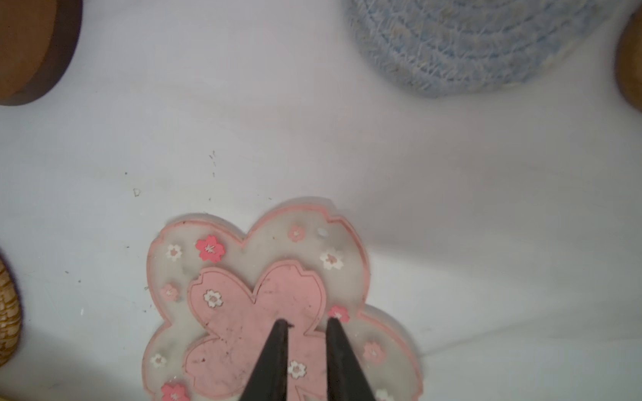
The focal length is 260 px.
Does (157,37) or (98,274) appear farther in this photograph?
(98,274)

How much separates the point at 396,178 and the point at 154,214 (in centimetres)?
12.5

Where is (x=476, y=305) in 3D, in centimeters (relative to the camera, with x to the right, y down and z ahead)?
(7.0, 4.4, 12.4)

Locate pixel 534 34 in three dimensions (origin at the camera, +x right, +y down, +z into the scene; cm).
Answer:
(7.9, -5.8, 9.8)

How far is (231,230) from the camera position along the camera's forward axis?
0.130 m

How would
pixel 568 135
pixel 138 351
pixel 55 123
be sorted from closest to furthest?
1. pixel 568 135
2. pixel 55 123
3. pixel 138 351

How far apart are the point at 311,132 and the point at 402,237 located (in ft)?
0.202

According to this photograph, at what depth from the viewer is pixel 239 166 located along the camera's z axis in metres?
0.123

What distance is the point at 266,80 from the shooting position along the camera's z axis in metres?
0.114

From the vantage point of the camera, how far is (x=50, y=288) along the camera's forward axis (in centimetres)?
15.0

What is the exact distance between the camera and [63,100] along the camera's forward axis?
126 mm

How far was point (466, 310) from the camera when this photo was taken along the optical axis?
12.5 cm

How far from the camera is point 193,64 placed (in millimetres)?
116

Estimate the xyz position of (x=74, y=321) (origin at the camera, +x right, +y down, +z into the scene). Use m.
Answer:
(-0.154, 0.071, 0.153)

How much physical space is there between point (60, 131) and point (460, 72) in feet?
0.654

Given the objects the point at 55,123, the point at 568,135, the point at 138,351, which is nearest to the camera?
the point at 568,135

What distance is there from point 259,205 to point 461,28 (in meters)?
0.110

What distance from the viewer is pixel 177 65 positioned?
0.116m

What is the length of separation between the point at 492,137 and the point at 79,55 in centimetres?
20.1

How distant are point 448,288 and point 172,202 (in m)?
0.141

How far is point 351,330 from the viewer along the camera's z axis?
0.133m

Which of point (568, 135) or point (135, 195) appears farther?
point (135, 195)

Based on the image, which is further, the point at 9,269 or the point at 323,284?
the point at 9,269
